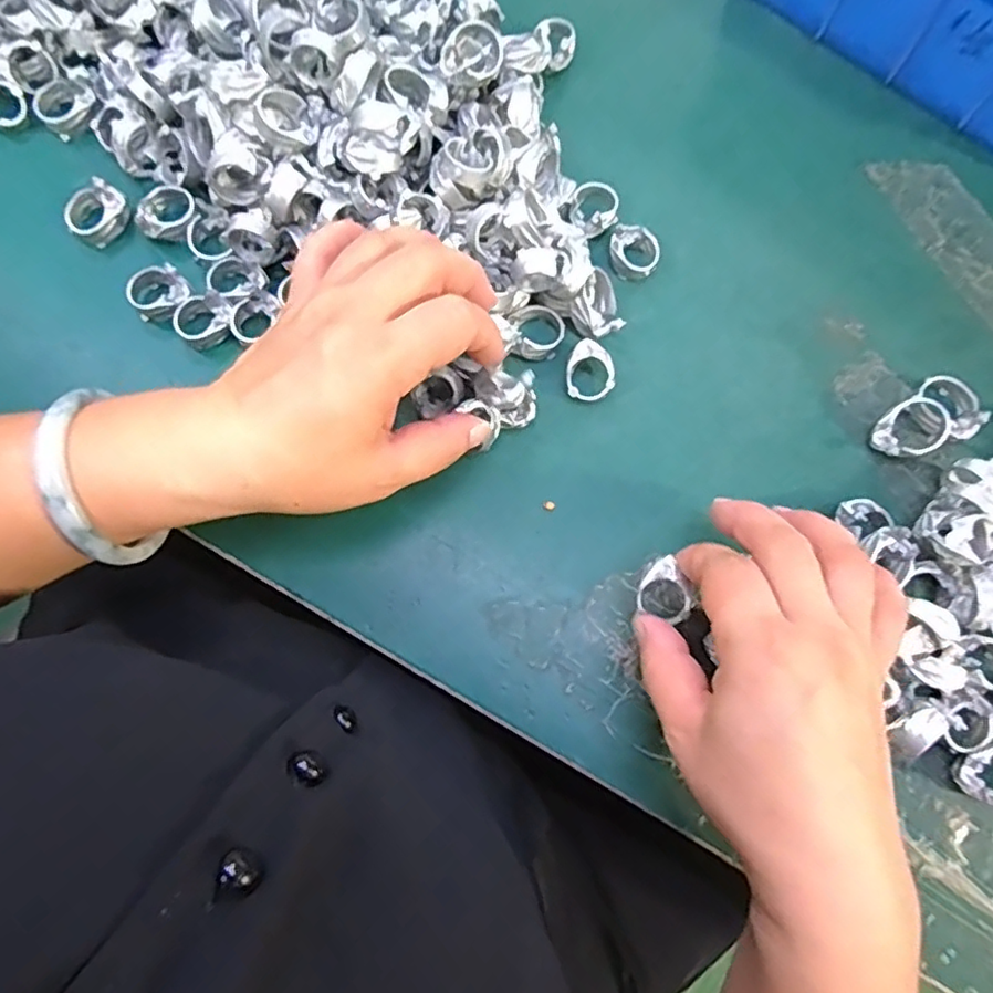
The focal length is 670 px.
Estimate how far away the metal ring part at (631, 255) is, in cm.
34.1
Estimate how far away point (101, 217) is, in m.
0.321
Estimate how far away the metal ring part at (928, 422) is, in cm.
31.7
